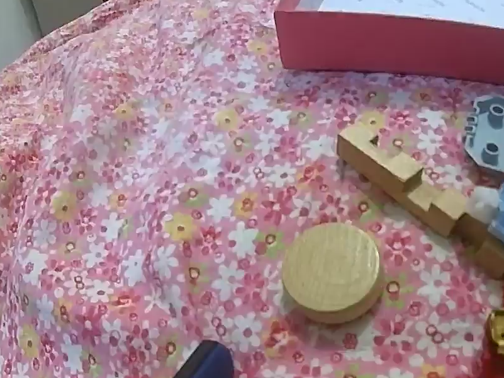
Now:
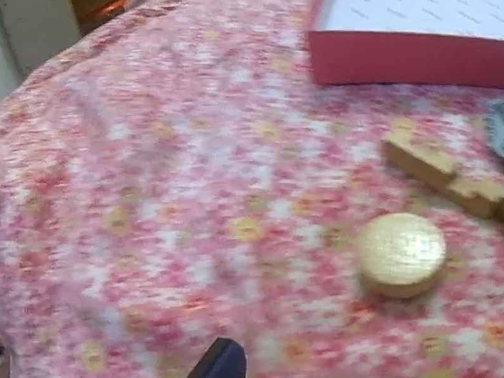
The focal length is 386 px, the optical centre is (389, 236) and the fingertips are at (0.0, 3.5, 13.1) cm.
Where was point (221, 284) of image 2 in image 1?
[148, 284]
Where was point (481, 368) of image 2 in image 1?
out of view
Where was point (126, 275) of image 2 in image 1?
[65, 263]
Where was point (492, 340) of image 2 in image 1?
out of view
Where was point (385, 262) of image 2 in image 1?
[312, 280]
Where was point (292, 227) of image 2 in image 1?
[227, 229]
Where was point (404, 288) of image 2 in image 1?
[326, 314]
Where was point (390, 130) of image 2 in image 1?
[354, 124]
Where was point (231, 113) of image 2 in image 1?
[196, 97]
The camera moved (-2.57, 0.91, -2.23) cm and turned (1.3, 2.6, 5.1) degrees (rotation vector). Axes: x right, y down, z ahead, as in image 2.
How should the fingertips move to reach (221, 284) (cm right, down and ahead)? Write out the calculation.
In image 1: (148, 284)
Lens distortion: too large to triangulate
Estimated depth: about 13.8 cm
Right of the camera: about -6.4 cm
Down from the camera: about 1.9 cm
Offset = (right, down, depth) - fingertips = (-6.4, 1.9, 13.8) - (0.0, 3.5, 13.1) = (-6.4, -1.6, 0.7) cm
Between the fingers? no
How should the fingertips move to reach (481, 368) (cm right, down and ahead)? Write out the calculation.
In image 1: out of view, so can't triangulate
Estimated depth: about 12.2 cm
Right of the camera: about 3.1 cm
Down from the camera: about 4.4 cm
Offset = (right, down, depth) - fingertips = (3.1, 4.4, 12.2) - (0.0, 3.5, 13.1) = (3.1, 0.9, -0.9) cm
Between the fingers? maybe
